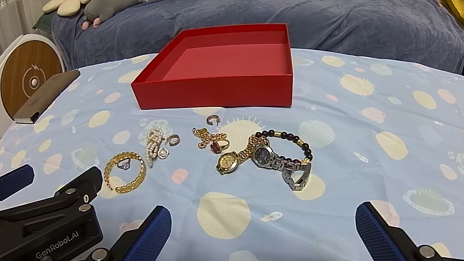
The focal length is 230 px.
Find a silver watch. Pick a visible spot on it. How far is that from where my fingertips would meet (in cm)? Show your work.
Where the fingertips would meet: pixel (263, 201), depth ≈ 12.9 cm
Silver watch: pixel (264, 156), depth ≈ 25.3 cm
Ahead = object depth - fingertip depth = 25.3 - 12.9 = 12.4 cm
Right of the fingertips ≈ 0.2 cm
Down from the fingertips ≈ -1.7 cm
Distance = √(ahead² + right² + down²) = √(12.4² + 0.2² + (-1.7)²) = 12.5 cm
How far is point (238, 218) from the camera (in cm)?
19.9
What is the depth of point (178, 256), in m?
0.17
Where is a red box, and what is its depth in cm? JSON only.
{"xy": [227, 66], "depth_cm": 41.0}
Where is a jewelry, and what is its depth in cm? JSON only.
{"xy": [229, 161], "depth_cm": 24.5}
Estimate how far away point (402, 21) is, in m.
0.75
